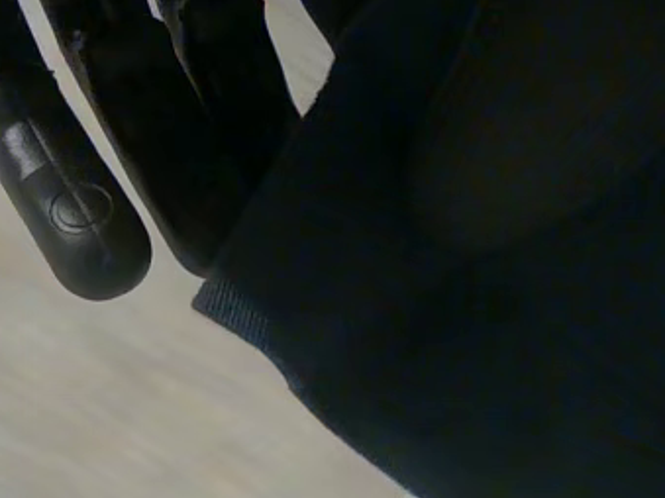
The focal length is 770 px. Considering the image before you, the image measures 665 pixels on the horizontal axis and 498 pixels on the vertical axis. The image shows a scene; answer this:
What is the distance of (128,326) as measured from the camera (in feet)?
1.969

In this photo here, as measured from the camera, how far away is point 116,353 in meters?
0.599

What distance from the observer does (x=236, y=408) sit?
0.623m

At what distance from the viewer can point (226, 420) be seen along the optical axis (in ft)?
2.039

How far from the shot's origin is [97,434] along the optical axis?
1.962 feet

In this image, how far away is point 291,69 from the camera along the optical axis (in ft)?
2.045

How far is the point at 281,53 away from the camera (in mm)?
621

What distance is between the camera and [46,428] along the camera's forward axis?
1.931 ft

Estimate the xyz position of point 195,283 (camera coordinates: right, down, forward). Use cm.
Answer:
(-11.0, 2.8, 61.0)

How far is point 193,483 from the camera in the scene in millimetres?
617
